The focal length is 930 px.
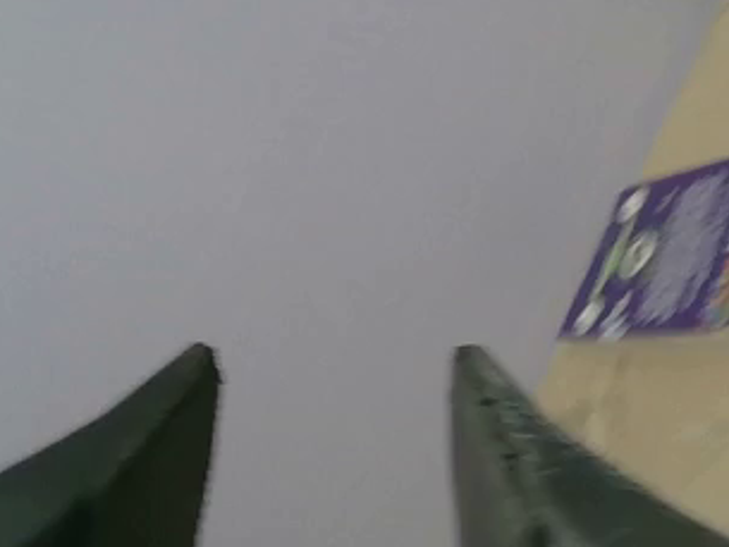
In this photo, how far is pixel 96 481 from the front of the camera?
0.09 meters

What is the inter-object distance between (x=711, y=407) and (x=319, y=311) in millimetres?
299

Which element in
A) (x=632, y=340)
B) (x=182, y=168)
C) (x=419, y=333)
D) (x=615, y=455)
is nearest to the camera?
(x=615, y=455)

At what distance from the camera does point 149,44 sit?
67.2 cm

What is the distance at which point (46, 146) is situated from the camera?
665 millimetres

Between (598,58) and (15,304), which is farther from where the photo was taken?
(598,58)

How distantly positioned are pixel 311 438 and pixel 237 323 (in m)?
0.10

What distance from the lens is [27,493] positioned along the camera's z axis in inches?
3.46

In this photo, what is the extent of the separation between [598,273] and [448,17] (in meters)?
0.23

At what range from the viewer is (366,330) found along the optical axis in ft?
2.37

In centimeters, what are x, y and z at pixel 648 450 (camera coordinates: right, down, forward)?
(17.4, 10.7, 57.0)

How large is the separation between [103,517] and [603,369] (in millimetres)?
605

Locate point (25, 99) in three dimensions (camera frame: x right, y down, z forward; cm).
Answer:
(-24.1, -12.5, 65.9)

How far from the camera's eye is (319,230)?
0.71 meters

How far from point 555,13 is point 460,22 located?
81 mm

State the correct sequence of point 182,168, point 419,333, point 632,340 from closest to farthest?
point 632,340 < point 182,168 < point 419,333

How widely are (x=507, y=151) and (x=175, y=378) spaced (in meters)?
0.63

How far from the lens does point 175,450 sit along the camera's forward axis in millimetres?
118

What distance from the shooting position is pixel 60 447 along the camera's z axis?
0.335 feet

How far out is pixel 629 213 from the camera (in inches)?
26.87

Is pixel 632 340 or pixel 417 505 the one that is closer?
pixel 632 340

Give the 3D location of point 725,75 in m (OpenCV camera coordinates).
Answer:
(0.271, -0.149, 0.680)

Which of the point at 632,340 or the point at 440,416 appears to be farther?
the point at 440,416
